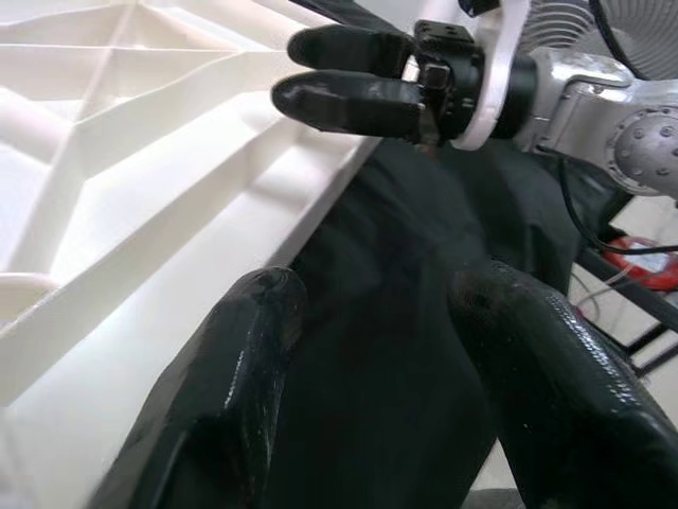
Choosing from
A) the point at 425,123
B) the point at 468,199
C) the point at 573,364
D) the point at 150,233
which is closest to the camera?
the point at 573,364

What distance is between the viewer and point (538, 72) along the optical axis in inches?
9.35

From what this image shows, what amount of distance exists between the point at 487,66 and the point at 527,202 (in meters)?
0.14

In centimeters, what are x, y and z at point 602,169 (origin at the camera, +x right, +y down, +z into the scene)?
(15.0, -5.1, 25.0)

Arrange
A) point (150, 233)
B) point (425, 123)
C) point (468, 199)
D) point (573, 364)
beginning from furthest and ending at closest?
point (468, 199) → point (425, 123) → point (150, 233) → point (573, 364)

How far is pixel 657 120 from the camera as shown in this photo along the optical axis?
22.5 centimetres

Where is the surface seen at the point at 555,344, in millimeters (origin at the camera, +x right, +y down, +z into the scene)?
(31, 13, 64)

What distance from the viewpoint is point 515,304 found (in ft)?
0.24

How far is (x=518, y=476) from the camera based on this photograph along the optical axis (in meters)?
0.07

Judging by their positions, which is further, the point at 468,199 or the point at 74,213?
the point at 468,199

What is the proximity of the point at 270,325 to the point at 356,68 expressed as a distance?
0.23 meters

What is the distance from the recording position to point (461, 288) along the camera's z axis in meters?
0.09

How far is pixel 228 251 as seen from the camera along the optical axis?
174 mm

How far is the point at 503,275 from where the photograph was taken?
0.08 metres

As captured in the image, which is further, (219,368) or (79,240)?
(79,240)

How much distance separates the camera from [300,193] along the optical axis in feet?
0.75

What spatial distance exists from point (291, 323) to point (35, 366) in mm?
87

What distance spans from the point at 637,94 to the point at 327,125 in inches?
6.57

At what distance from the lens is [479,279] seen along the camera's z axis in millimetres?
86

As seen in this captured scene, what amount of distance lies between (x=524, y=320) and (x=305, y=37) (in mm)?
236

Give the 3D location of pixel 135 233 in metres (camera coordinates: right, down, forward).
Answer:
(-0.069, -0.008, 0.142)

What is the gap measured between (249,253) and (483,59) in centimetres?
15.5

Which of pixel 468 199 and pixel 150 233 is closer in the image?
pixel 150 233
